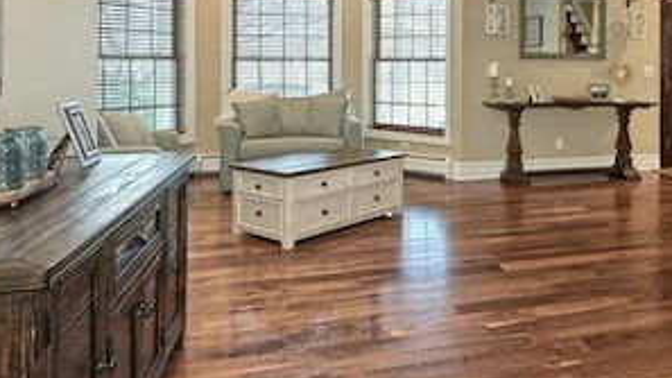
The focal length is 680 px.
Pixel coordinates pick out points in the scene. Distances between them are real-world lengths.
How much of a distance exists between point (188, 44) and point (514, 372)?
5631mm

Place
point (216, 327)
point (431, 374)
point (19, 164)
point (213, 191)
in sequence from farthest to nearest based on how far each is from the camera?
1. point (213, 191)
2. point (216, 327)
3. point (431, 374)
4. point (19, 164)

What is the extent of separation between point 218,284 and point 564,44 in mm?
4682

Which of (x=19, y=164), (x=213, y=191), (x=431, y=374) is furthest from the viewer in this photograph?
(x=213, y=191)

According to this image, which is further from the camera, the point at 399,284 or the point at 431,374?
the point at 399,284

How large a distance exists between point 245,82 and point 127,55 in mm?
1170

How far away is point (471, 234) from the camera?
4.67 meters

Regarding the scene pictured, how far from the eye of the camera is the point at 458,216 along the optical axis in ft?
17.2

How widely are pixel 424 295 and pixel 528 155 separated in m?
3.94

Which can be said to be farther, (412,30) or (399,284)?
(412,30)

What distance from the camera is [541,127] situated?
6944 millimetres

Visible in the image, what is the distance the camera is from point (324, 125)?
6.58 meters

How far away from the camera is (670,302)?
3.17 metres

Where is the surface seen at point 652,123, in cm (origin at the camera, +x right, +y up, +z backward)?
(353, 71, -708)

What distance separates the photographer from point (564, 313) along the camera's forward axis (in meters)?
3.11

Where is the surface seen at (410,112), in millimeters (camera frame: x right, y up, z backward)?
(825, 834, -7354)

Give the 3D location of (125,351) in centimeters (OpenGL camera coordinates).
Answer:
(-56, -45, -214)

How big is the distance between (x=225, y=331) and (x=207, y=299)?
45 cm

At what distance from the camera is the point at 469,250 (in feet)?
14.0

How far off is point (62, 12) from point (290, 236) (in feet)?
6.45

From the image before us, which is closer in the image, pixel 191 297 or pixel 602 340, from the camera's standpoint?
pixel 602 340

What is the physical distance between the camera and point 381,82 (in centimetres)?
756

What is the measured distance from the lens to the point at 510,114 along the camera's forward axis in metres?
6.60
